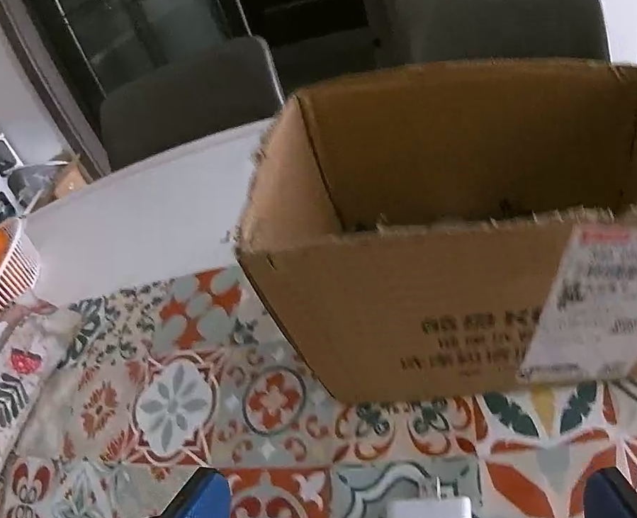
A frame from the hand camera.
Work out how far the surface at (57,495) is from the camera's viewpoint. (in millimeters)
305 mm
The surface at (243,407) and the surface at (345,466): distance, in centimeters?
9 cm
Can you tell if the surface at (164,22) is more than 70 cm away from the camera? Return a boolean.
true
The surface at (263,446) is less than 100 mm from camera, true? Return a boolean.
false
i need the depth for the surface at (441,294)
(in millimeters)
177 mm
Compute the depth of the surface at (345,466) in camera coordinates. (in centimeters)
25 cm
